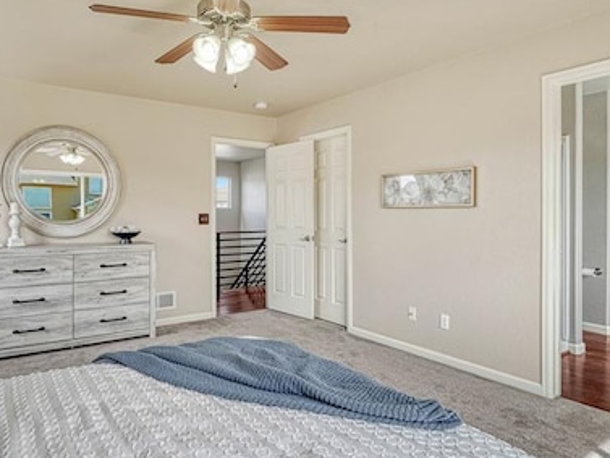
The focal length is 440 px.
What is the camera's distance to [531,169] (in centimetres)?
329

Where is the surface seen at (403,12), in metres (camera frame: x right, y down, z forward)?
(0.61, -1.37, 2.78)

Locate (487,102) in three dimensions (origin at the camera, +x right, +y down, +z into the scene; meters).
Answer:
(1.40, -0.99, 3.52)

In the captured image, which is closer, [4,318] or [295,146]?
[4,318]

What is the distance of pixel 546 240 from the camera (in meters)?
3.22

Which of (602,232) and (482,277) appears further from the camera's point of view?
(602,232)

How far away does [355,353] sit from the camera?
4.06m

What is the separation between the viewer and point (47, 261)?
369cm

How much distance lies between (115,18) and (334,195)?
3098mm

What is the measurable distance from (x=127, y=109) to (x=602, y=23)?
4143 millimetres

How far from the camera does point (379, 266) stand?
447 cm

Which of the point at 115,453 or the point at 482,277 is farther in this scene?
the point at 482,277

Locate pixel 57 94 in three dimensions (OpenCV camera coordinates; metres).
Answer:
(-2.48, -1.34, 4.13)

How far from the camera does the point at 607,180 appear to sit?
4904 mm

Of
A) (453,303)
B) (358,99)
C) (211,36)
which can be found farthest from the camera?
(358,99)

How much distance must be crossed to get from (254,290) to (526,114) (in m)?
5.44

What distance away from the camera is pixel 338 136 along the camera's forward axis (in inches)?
199

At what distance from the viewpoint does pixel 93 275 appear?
3.94 metres

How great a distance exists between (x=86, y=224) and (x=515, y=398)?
4005 millimetres

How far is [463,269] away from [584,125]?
259 centimetres

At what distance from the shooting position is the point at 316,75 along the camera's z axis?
3.99 metres

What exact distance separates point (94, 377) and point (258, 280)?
6.87 meters

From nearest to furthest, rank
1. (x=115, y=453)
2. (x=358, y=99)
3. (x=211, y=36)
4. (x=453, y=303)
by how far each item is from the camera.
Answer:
(x=115, y=453)
(x=211, y=36)
(x=453, y=303)
(x=358, y=99)
